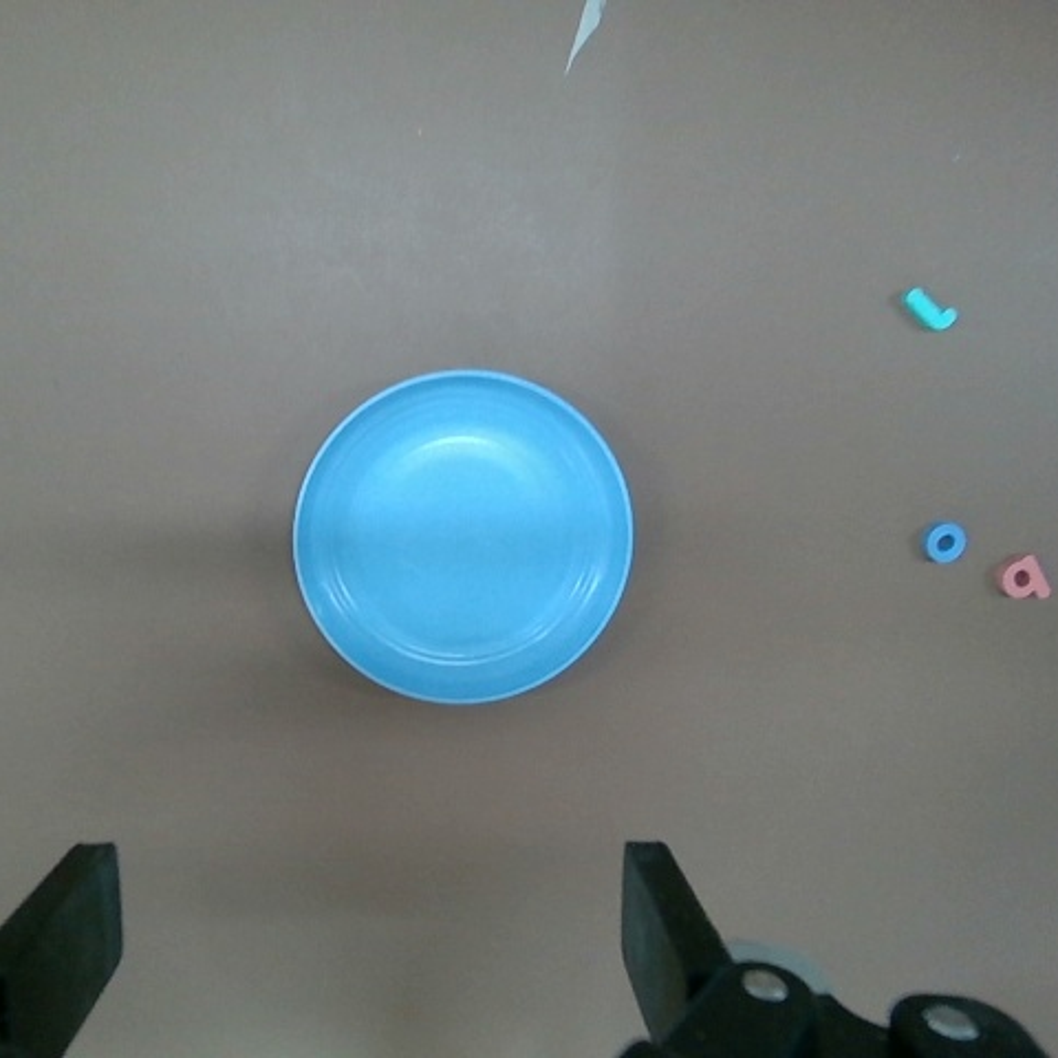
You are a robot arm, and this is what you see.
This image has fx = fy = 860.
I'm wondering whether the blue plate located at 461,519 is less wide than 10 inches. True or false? true
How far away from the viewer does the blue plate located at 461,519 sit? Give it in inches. about 20.2 inches
